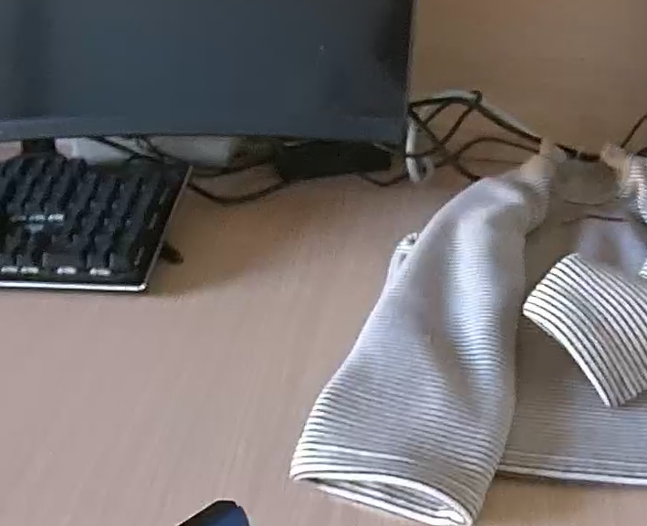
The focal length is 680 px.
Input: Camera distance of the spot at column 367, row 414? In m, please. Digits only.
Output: 0.311
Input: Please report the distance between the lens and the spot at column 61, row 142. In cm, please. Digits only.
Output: 63.1
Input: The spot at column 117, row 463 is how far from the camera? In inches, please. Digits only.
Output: 12.9
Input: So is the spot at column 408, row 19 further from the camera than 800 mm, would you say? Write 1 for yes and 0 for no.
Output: 0
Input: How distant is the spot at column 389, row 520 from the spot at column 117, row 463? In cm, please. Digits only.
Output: 14.2
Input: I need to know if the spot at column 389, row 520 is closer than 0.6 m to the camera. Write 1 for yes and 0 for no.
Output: 1
